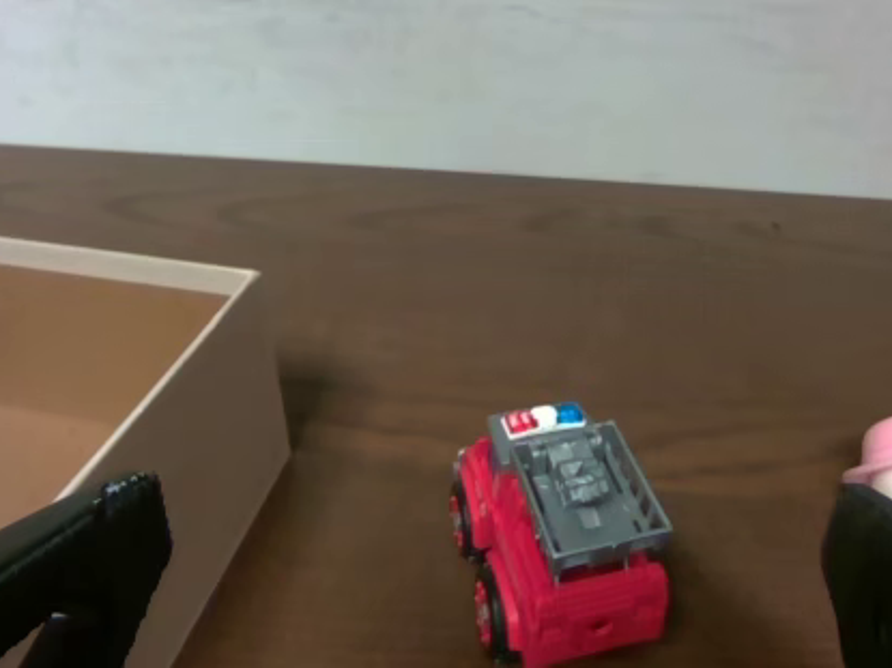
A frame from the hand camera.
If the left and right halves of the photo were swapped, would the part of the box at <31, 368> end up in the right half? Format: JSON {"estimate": "yes"}
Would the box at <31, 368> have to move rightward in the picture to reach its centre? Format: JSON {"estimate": "yes"}
